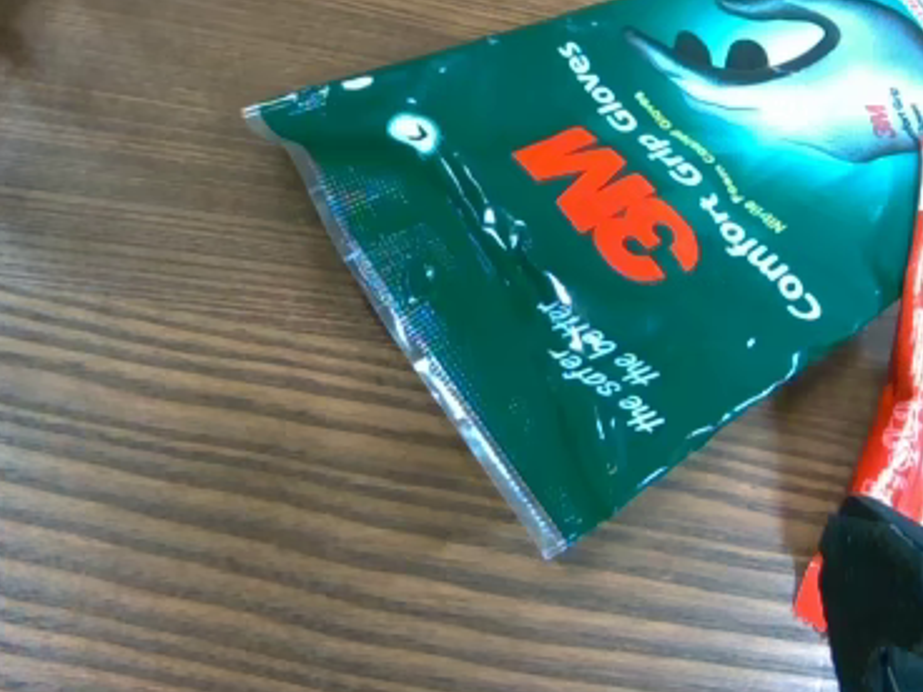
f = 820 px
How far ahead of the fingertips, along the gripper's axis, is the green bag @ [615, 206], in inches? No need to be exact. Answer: 5
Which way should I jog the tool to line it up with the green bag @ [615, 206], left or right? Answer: right
